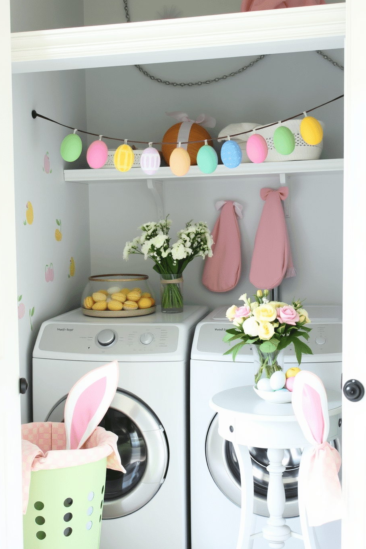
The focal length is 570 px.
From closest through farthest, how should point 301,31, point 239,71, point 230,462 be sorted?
point 301,31, point 230,462, point 239,71

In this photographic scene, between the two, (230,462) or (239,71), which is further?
(239,71)

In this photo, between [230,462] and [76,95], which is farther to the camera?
[76,95]

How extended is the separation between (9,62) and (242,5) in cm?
126

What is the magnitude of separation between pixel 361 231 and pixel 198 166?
109 centimetres

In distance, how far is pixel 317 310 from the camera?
2.64 metres

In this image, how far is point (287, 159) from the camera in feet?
8.07

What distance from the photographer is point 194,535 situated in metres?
2.32

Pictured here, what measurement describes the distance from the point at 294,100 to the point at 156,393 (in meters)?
1.62

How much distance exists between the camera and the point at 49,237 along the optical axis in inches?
104

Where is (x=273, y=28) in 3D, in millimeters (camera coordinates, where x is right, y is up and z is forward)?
(237, 645, 1508)

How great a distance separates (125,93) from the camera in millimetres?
3071

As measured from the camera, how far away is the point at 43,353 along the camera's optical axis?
2.37 metres

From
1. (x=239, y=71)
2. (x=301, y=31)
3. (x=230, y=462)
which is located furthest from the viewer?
(x=239, y=71)

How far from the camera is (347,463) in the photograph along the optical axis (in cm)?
145

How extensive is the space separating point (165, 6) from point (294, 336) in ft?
6.37

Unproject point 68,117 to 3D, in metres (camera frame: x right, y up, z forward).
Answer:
(-0.57, 0.78, 2.86)

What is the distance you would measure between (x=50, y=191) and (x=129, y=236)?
59 cm

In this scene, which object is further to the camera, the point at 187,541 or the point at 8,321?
the point at 187,541

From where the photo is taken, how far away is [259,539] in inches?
90.2

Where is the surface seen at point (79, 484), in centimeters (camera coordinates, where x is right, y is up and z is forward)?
(-34, -68, 185)

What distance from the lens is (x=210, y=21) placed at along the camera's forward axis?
154 centimetres

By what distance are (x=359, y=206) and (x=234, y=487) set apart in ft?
4.39
